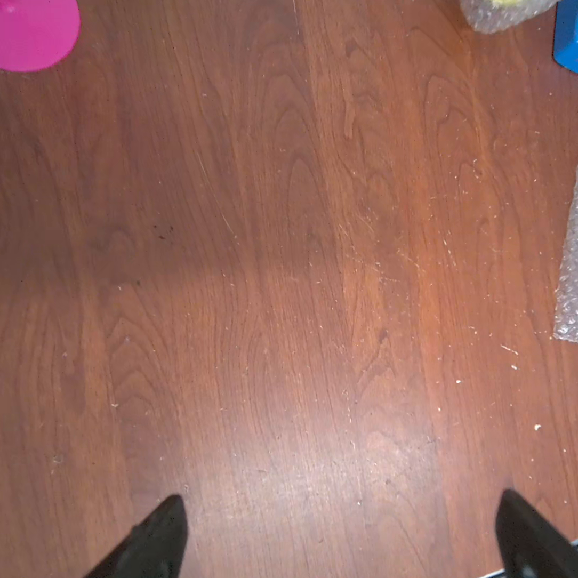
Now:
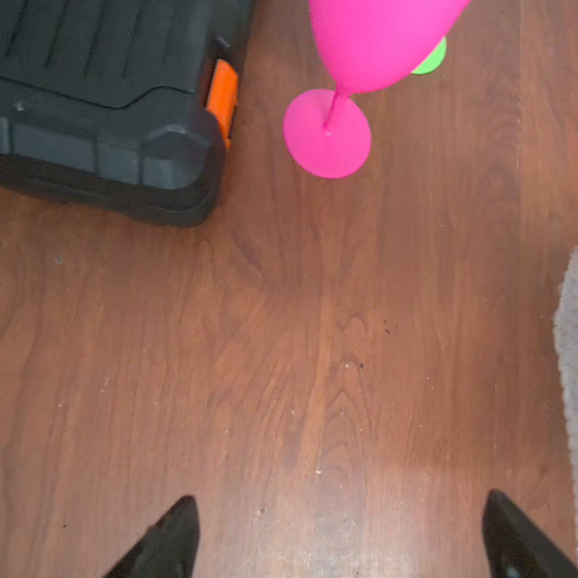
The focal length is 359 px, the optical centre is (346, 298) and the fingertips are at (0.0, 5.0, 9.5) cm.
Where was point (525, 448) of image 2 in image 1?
[356, 319]
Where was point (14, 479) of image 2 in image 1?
out of view
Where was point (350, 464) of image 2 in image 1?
[151, 388]
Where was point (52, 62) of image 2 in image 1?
out of view
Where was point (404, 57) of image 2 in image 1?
out of view
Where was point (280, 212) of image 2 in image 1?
out of view
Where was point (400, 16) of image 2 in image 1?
out of view
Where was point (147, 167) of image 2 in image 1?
out of view
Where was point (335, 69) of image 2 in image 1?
out of view
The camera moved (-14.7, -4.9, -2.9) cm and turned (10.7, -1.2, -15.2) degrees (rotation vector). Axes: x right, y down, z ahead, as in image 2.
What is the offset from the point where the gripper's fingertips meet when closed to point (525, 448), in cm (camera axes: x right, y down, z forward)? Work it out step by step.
In image 1: (356, 319)
Lens distortion: small
With the camera's turn undone = (356, 319) rotated by (-10.7, 1.2, 15.2) degrees = (349, 390)
Parallax in x = 349 − 525 = -176 px
Pixels from centre = 349 − 346 = 3 px
Depth = (focal length × move right − pixels from centre × move ahead) ÷ parallax = (359 × (-14.7) − 3 × (-2.9)) ÷ (-176) = (-5277.3 − (-8.7)) ÷ (-176) = -5268.6 ÷ (-176) = 29.9 cm
Right of the camera ≈ 15.0 cm
Down from the camera ≈ 11.7 cm
Offset = (right, down, depth) − fingertips = (15.0, 11.7, 29.9) − (0.0, 5.0, 9.5) = (15.0, 6.7, 20.4) cm
Would closing now pinch that exact spot? no
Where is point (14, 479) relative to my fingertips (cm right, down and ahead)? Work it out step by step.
In image 1: out of view, so can't triangulate
Estimated depth ≈ 21.6 cm
Right of the camera ≈ -20.1 cm
Down from the camera ≈ 10.2 cm
Offset = (right, down, depth) − fingertips = (-20.1, 10.2, 21.6) − (0.0, 5.0, 9.5) = (-20.1, 5.2, 12.1) cm
Would closing now pinch that exact spot? no
